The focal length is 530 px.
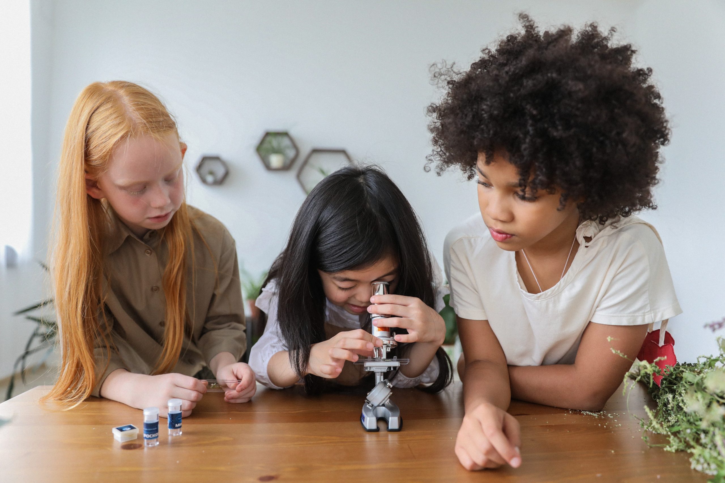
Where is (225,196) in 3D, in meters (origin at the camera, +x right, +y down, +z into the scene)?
(-1.10, -0.36, 4.20)

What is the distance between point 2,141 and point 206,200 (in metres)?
1.40

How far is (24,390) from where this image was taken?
332 centimetres

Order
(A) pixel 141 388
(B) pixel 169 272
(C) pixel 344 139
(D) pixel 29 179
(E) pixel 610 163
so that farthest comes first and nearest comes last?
(C) pixel 344 139 → (D) pixel 29 179 → (B) pixel 169 272 → (A) pixel 141 388 → (E) pixel 610 163

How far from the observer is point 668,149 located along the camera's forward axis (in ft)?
12.3

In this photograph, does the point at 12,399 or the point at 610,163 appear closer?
the point at 610,163

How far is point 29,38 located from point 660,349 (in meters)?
4.13

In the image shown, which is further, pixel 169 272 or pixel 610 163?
pixel 169 272

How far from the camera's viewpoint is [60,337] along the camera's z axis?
120cm

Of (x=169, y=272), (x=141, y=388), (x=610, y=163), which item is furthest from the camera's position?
(x=169, y=272)

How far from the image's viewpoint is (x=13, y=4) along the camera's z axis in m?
3.42

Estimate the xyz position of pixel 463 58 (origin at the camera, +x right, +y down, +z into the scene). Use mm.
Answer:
(846, -1534, 4406)

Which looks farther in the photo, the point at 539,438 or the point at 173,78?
the point at 173,78

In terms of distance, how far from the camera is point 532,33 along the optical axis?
101cm

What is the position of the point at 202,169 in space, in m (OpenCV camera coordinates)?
(-1.27, -0.57, 4.16)

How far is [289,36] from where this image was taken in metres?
4.20

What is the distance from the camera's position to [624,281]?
1054mm

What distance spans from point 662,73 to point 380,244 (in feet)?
11.8

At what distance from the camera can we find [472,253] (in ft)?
3.88

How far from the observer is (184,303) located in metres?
1.32

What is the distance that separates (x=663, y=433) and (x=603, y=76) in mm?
611

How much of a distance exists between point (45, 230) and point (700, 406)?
415 cm

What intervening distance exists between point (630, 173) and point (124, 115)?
1.06 meters
